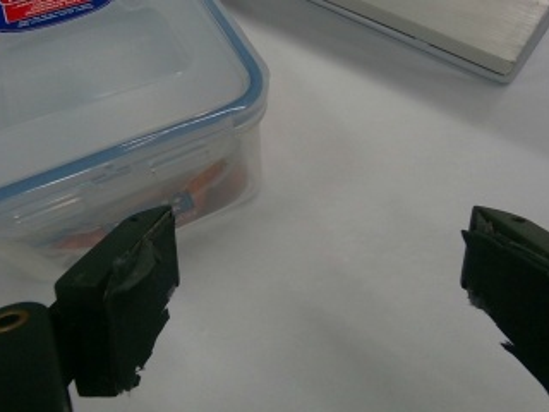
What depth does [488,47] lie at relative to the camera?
0.22 metres

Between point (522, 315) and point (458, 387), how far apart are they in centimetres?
9.1

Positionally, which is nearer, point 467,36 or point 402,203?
point 402,203

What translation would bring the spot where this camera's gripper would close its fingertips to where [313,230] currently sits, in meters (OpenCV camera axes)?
(0.006, 0.006, 0.071)

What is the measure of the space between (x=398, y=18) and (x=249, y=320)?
207mm

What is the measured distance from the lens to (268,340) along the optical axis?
0.519 ft

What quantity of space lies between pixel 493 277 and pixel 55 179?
132 millimetres

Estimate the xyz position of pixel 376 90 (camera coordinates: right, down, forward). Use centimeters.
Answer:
(6.3, -7.1, 22.6)

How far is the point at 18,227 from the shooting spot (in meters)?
0.13

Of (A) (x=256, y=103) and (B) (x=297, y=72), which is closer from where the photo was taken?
(A) (x=256, y=103)

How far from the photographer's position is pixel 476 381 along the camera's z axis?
5.80 inches

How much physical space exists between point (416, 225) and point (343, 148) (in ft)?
0.19

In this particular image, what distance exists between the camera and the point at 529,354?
74 millimetres

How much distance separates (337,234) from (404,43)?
0.15m

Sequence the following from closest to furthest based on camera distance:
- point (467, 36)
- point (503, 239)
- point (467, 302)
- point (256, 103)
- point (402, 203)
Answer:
1. point (503, 239)
2. point (256, 103)
3. point (467, 302)
4. point (402, 203)
5. point (467, 36)

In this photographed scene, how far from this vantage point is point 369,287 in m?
0.17

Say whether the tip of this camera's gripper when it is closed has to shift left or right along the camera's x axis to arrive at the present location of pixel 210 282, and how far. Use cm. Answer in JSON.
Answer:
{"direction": "left", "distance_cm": 4.2}

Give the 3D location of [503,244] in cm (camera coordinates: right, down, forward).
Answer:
(5.0, 0.8, 7.8)

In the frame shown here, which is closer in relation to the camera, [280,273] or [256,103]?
[256,103]

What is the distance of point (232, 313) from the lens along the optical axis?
16.5cm

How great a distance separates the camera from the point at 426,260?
17.3 centimetres

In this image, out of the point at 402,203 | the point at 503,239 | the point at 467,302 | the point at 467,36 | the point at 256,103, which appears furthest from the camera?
the point at 467,36

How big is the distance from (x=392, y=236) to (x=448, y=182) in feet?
0.15

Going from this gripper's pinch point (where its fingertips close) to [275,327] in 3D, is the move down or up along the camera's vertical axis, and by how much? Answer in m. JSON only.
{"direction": "down", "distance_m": 0.046}

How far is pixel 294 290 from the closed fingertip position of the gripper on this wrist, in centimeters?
6.5

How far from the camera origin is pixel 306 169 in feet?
0.66

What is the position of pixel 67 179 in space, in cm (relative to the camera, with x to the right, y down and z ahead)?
(-6.9, -0.9, 12.7)
